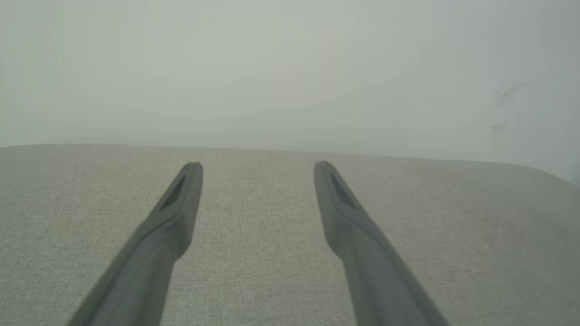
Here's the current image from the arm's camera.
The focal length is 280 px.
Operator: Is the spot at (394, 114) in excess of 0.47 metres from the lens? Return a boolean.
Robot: True
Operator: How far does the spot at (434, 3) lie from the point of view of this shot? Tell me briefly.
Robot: 0.608 metres or so.
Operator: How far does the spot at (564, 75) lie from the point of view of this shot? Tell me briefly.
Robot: The depth is 0.762 metres.
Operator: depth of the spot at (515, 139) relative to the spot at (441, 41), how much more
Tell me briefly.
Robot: It's 0.189 metres farther away.
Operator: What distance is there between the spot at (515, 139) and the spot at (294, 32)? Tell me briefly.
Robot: The distance is about 0.724 metres.
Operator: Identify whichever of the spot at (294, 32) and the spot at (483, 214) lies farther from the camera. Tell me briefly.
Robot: The spot at (294, 32) is the farther one.
